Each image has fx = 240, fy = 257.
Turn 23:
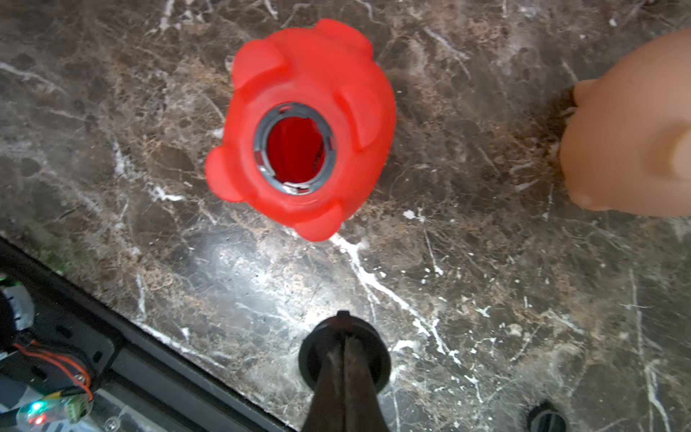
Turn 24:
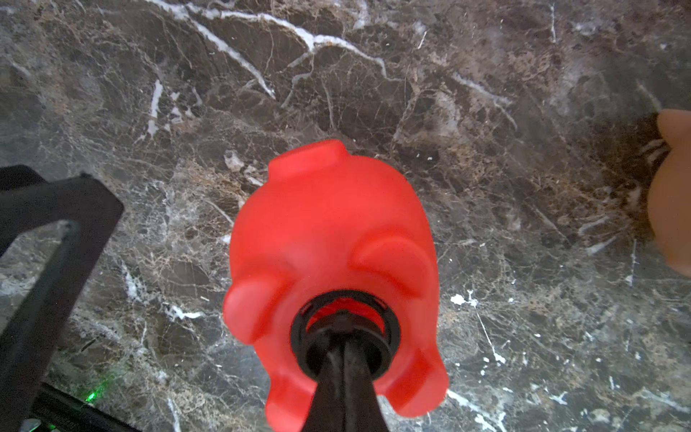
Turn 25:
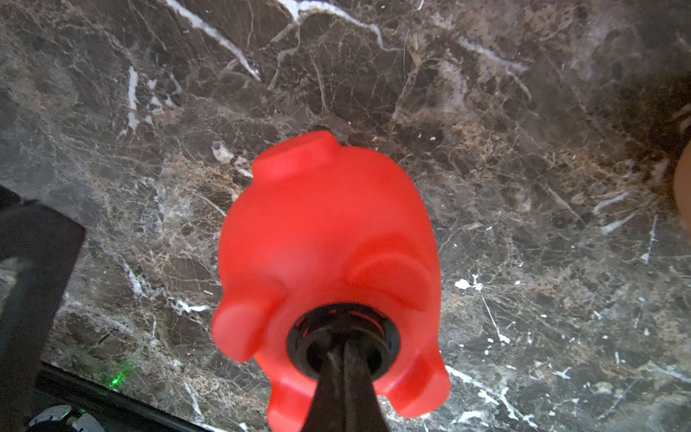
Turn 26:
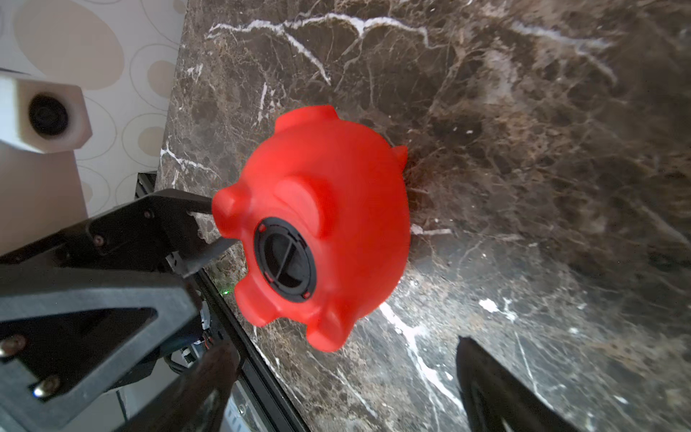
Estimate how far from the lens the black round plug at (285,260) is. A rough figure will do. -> About 12 centimetres
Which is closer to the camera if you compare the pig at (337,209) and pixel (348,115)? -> The pig at (337,209)
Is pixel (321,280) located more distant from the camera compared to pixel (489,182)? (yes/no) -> No
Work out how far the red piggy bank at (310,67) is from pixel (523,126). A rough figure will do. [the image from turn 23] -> About 21 centimetres
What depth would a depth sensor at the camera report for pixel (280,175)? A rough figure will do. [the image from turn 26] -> About 11 centimetres
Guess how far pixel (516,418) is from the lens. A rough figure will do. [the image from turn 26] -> About 6 centimetres
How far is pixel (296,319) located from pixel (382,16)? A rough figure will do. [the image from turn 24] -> About 20 centimetres
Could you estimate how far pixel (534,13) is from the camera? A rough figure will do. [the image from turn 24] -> About 17 centimetres
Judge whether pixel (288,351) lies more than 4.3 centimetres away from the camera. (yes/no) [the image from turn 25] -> Yes
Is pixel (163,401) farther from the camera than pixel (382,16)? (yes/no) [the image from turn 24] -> Yes
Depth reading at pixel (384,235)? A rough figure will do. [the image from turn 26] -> About 11 centimetres
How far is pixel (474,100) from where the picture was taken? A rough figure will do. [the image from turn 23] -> About 22 centimetres
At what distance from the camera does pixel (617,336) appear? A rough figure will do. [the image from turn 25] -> About 19 centimetres
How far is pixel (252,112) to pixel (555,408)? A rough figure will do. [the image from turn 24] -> About 32 centimetres
